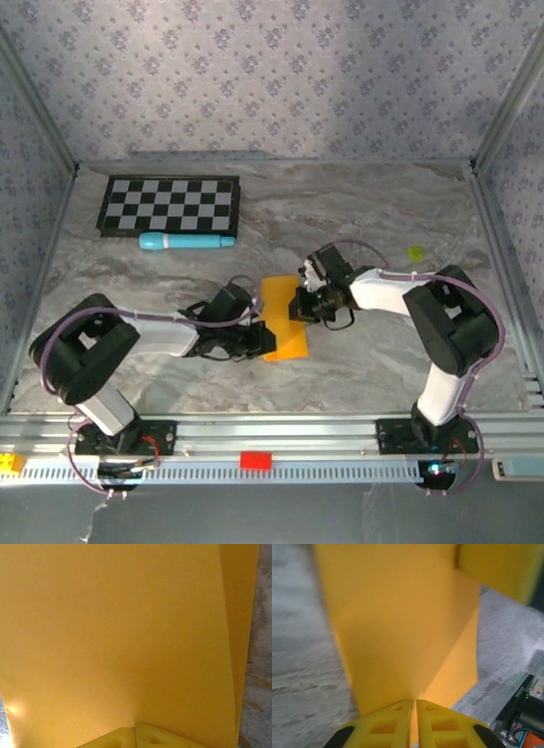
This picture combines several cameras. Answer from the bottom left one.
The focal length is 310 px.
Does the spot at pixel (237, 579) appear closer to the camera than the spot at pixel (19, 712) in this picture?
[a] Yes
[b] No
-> a
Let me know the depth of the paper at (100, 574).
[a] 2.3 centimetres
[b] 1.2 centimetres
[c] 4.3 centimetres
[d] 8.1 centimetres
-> d
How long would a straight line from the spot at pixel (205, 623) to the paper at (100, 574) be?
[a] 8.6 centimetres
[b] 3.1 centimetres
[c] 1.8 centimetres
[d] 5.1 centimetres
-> b
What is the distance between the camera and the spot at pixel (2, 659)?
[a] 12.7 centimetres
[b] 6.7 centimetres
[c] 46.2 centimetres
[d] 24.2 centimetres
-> a
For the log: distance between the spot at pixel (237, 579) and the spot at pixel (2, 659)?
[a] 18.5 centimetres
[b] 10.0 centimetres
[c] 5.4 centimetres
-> b
